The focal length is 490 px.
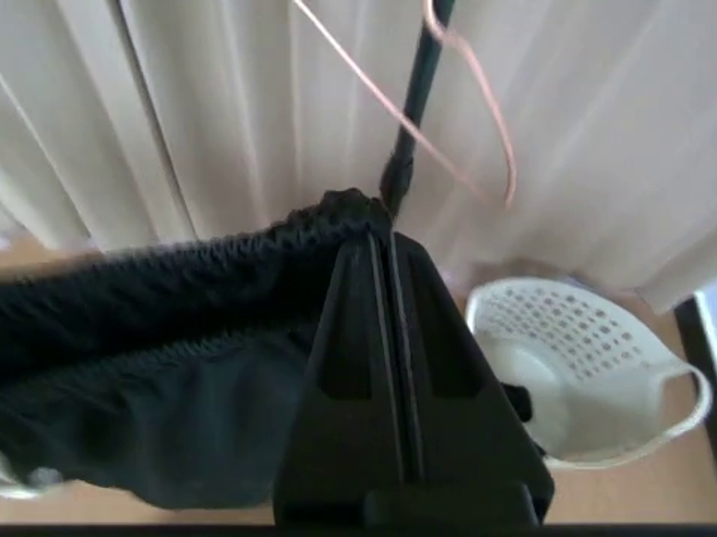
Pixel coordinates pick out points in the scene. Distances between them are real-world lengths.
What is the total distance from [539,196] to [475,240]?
0.207m

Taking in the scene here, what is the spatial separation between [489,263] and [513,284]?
210 millimetres

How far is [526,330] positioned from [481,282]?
18.6 centimetres

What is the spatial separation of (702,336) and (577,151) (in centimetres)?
75.1

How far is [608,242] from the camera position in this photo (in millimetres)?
1126

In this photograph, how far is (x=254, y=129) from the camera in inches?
31.49

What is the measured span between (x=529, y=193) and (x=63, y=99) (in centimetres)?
88.2

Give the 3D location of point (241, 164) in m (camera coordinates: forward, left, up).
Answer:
(0.904, 0.219, 0.195)

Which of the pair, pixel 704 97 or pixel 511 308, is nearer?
pixel 704 97

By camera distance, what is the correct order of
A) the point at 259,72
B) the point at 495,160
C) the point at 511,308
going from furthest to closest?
the point at 511,308 → the point at 495,160 → the point at 259,72

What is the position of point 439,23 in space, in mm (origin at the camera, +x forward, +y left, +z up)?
(348, -58, 176)

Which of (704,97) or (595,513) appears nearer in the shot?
(704,97)

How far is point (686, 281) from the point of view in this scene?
1.235 metres

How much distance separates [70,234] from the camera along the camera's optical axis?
126.6 centimetres

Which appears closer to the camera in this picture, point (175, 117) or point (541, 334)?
point (175, 117)

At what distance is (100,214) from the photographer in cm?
109.5

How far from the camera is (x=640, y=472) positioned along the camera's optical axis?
1191 mm

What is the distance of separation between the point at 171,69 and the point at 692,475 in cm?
144.8

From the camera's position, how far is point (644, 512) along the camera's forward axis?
1145 millimetres

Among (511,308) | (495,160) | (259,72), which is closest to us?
(259,72)

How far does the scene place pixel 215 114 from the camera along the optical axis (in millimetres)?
831

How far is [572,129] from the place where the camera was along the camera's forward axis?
81.0 cm

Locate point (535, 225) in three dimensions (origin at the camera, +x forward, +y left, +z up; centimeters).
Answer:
(107.6, -38.8, 9.4)
